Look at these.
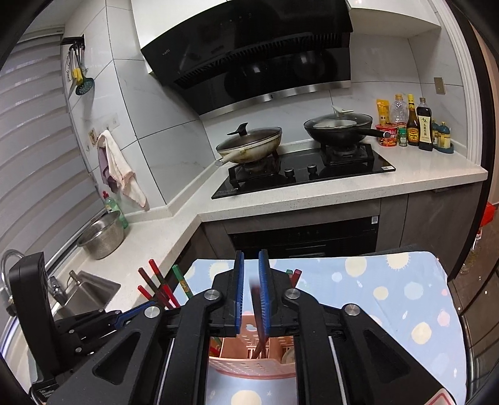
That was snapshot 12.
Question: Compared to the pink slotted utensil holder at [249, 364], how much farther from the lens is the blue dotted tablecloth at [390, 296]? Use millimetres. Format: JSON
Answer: {"answer_mm": 102}

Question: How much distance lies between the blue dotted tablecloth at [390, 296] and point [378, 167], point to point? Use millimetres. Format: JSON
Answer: {"answer_mm": 511}

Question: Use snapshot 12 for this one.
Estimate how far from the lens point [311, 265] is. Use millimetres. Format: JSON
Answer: {"answer_mm": 413}

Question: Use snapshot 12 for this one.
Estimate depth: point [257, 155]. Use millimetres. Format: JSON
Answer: {"answer_mm": 796}

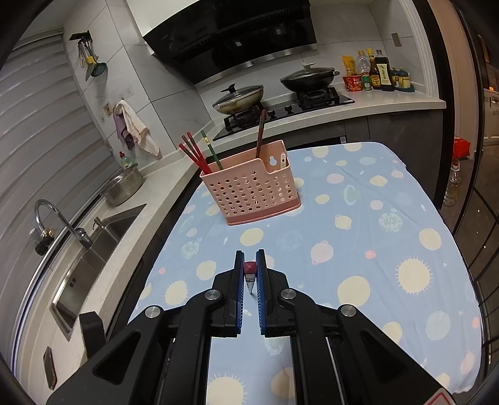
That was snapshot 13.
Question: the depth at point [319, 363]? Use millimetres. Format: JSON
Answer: {"answer_mm": 42}

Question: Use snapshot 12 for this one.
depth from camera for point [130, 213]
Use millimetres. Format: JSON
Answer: {"answer_mm": 842}

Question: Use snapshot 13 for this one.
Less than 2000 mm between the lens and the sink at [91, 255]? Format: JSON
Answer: {"answer": true}

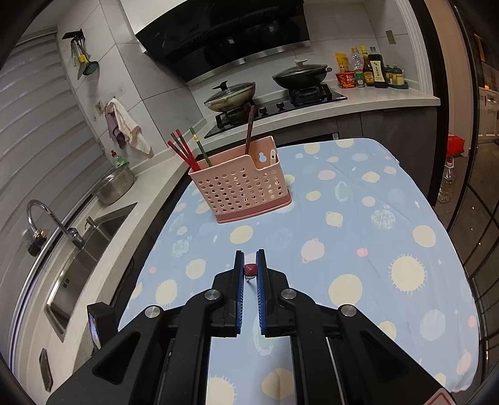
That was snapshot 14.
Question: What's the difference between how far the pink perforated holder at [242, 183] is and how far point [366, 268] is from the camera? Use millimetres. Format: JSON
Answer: {"answer_mm": 141}

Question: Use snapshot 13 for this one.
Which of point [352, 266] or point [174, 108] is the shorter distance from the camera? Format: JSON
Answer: {"answer": "point [352, 266]"}

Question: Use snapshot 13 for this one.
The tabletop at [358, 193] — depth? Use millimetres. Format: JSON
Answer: {"answer_mm": 385}

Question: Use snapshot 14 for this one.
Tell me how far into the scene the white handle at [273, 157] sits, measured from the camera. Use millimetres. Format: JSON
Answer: {"answer_mm": 411}

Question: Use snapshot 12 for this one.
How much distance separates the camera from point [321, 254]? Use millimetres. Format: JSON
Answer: {"answer_mm": 728}

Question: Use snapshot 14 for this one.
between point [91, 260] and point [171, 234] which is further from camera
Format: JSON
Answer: {"answer": "point [91, 260]"}

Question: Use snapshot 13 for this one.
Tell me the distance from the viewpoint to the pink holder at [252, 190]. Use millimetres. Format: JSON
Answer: {"answer_mm": 402}

